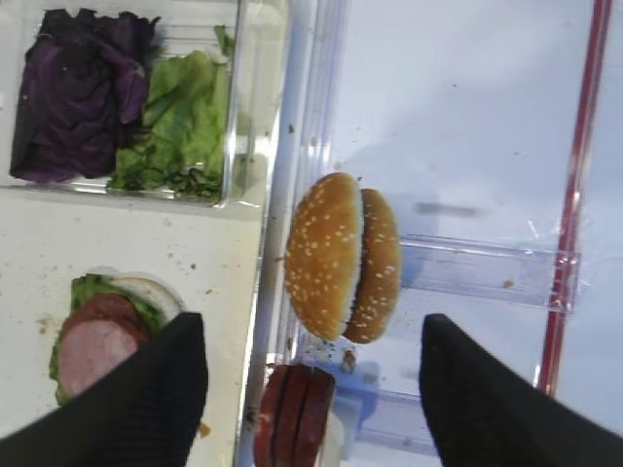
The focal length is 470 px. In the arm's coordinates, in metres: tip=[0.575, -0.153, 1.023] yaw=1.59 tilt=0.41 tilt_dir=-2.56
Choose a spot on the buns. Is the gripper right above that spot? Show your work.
Buns: at (343, 255)
Spot straight below the gripper: (366, 277)
Error right in the image ≈ -0.010 m
Error up in the image ≈ 0.012 m
Image right, in the arm's axes = (cos(yaw), sin(yaw)) = (cos(1.59), sin(1.59)) = (-0.019, 1.000)
Image up, in the arm's axes = (-sin(yaw), cos(yaw)) = (-1.000, -0.019)
Move = error right * image right + error up * image up = -0.010 * (-0.019, 1.000) + 0.012 * (-1.000, -0.019) = (-0.012, -0.010) m
Target = tip + move = (0.575, -0.153) + (-0.012, -0.010) = (0.563, -0.163) m
Distance to move = sqrt((-0.012)^2 + (-0.010)^2) = 0.016 m
Lined up (within 0.02 m)? 0.016 < 0.02, so yes
